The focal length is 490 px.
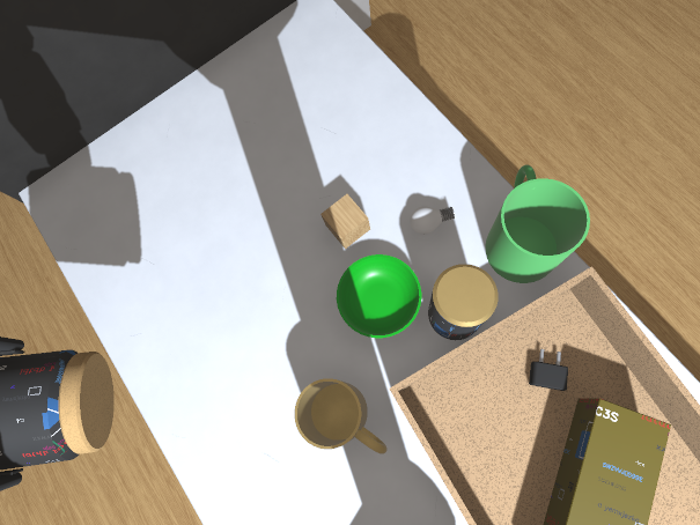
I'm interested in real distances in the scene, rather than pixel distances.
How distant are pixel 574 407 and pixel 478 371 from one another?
114 millimetres

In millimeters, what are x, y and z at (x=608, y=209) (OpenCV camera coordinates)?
(772, -157, 1469)

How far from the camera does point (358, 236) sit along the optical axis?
64.9 cm

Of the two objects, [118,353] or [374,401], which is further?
[118,353]

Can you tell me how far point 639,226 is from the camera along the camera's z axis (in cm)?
144.5

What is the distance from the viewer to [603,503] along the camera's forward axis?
47.9cm

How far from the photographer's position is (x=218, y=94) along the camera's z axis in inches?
29.36

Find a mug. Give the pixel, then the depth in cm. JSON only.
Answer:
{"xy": [536, 228], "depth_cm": 63.0}

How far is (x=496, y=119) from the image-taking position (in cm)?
159.0

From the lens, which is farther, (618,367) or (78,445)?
(618,367)

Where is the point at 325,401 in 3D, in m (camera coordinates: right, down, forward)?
(-0.030, 0.171, 0.600)

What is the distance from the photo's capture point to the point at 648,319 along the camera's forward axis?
137.1cm

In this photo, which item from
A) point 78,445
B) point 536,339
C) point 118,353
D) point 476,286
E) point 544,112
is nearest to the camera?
point 78,445

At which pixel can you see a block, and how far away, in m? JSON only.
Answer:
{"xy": [346, 221], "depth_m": 0.619}

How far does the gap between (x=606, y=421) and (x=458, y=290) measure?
20.1cm

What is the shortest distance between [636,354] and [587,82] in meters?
1.333

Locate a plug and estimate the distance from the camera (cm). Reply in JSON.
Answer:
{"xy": [549, 374], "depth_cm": 56.4}

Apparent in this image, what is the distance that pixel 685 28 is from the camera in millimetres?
1602

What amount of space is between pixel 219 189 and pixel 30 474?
1296mm

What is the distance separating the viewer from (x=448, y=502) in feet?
1.833
